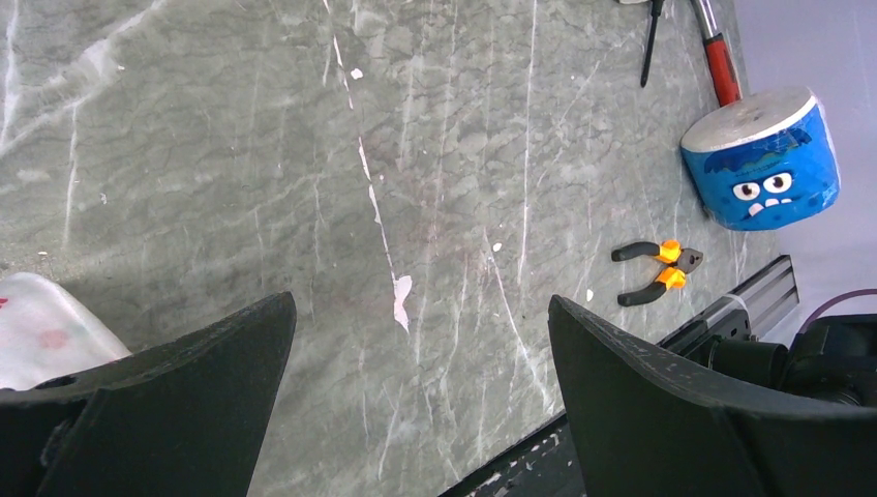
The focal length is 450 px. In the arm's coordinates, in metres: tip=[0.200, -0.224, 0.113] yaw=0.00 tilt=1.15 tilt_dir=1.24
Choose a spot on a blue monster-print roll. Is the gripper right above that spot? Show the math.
Blue monster-print roll: at (756, 147)
Spot straight below the gripper: (307, 307)
Error right in the image ≈ 0.373 m
Error up in the image ≈ 0.152 m
Image right, in the arm's axes = (cos(yaw), sin(yaw)) = (cos(0.00), sin(0.00)) = (1.000, 0.000)
Image up, in the arm's axes = (-sin(yaw), cos(yaw)) = (0.000, 1.000)
Move = error right × image right + error up × image up = 0.373 × (1.000, 0.000) + 0.152 × (0.000, 1.000) = (0.373, 0.152) m
New position = tip + move = (0.200, -0.224) + (0.373, 0.152) = (0.573, -0.072) m
Distance to move = √(0.373² + 0.152²) = 0.403 m
Lined up (within 0.02 m)? 0.403 ≥ 0.02, so no
